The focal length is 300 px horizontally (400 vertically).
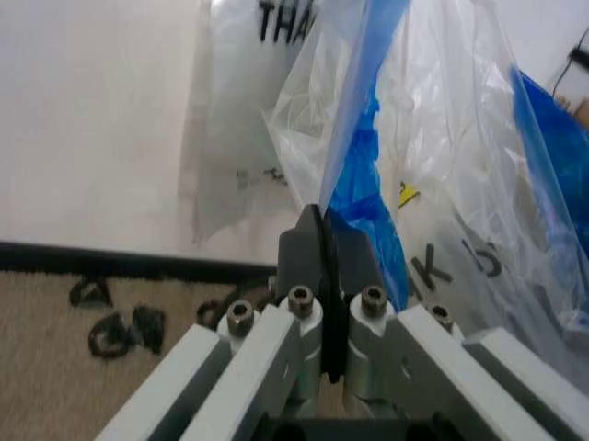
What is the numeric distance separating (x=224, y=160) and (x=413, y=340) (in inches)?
15.98

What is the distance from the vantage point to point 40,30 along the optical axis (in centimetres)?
33.1

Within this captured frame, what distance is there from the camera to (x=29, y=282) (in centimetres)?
49.7

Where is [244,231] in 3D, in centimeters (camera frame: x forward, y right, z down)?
(58.6, -9.3, 1.5)

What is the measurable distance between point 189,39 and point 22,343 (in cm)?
42.4

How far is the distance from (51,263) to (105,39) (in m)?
0.325

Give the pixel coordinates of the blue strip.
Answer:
[354, 175]

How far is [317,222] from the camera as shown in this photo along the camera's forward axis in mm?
126

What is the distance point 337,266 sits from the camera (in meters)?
0.101

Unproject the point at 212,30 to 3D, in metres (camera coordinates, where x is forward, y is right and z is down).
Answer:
(0.330, -0.088, -0.159)

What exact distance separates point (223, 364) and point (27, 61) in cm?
42.5

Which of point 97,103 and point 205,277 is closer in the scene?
point 97,103

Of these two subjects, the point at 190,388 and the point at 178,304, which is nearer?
the point at 190,388

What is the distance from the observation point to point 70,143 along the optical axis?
406 mm

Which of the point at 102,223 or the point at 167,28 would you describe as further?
the point at 102,223

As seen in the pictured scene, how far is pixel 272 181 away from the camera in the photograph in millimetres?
507

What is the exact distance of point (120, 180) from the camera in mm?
455

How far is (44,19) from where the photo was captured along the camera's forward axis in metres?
0.326
